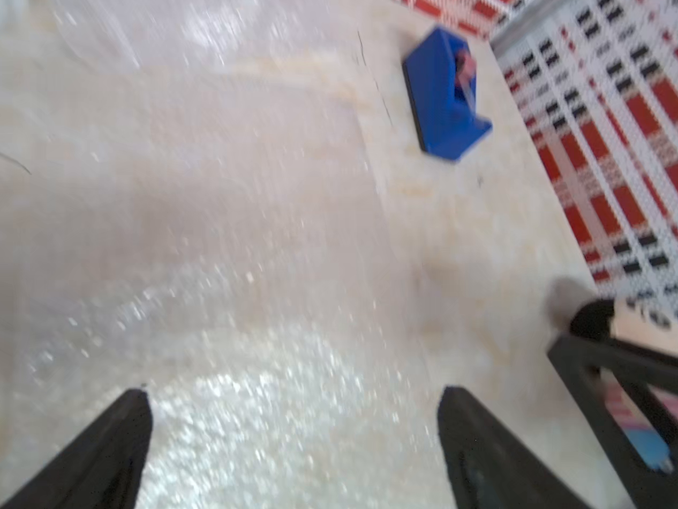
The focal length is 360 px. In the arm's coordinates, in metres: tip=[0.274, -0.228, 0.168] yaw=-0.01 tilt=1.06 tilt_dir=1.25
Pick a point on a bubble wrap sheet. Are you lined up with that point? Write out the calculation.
Bubble wrap sheet: at (217, 281)
Where the gripper would land, going straight down: (165, 414)
Gap right in the image ~ 0.023 m
Gap up in the image ~ 0.080 m
Image right, in the arm's axes = (cos(yaw), sin(yaw)) = (cos(-0.01), sin(-0.01)) = (1.000, -0.010)
Image up, in the arm's axes = (-sin(yaw), cos(yaw)) = (0.010, 1.000)
Move = gap right * image right + gap up * image up = 0.023 * (1.000, -0.010) + 0.080 * (0.010, 1.000) = (0.024, 0.080) m
New position = tip + move = (0.274, -0.228) + (0.024, 0.080) = (0.298, -0.148) m
Distance to move = sqrt(0.024**2 + 0.080**2) = 0.084 m
Lined up (within 0.02 m)? 0.084 >= 0.02, so no
